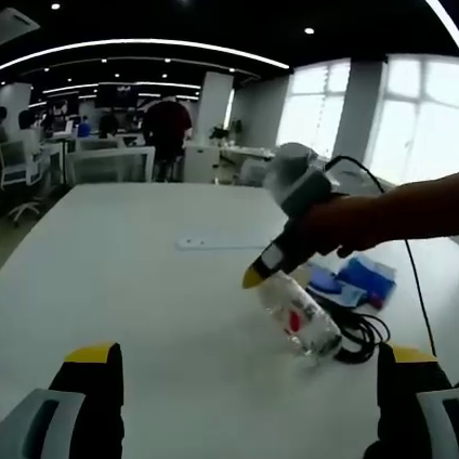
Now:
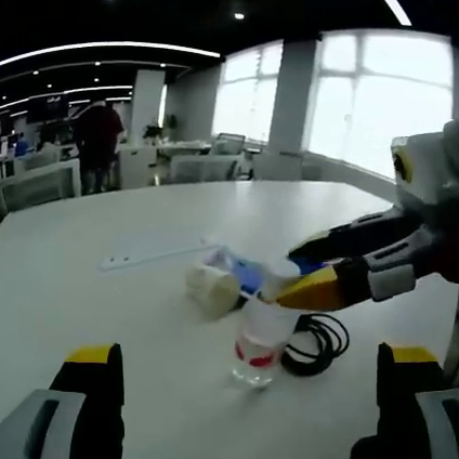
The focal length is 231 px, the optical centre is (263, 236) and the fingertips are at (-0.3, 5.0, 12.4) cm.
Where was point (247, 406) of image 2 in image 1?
[285, 391]
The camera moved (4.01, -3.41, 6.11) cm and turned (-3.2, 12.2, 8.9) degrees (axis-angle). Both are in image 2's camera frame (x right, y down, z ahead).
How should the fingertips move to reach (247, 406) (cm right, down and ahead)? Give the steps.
Match in image 1: (285, 391)
Lens distortion: too large to triangulate
Depth by eye ≈ 22.2 cm
Right of the camera ≈ -1.9 cm
Down from the camera ≈ 20.4 cm
Offset = (right, down, depth) − fingertips = (-1.9, 20.4, 22.2) − (-0.3, 5.0, 12.4) = (-1.6, 15.4, 9.8) cm
Would the fingertips close on that exact spot? no
